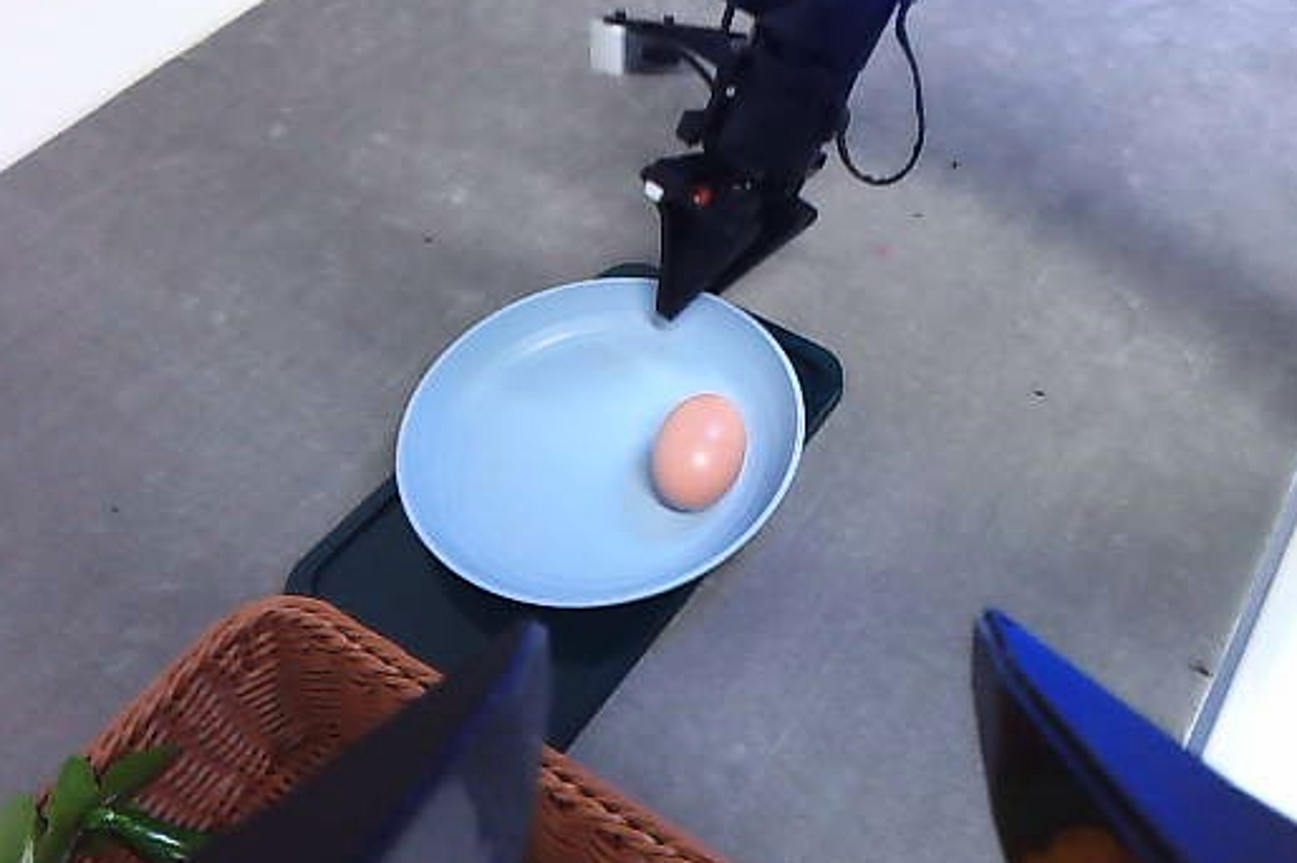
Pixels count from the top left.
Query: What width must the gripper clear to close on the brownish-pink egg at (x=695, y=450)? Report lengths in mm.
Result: 44 millimeters
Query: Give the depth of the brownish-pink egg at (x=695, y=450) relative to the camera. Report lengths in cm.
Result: 55.4 centimeters
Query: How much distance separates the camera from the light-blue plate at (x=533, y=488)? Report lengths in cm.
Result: 58.0 centimeters
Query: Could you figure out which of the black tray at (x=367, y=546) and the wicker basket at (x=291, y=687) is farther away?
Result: the black tray
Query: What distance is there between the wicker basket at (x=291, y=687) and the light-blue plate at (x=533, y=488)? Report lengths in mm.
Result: 146 millimeters
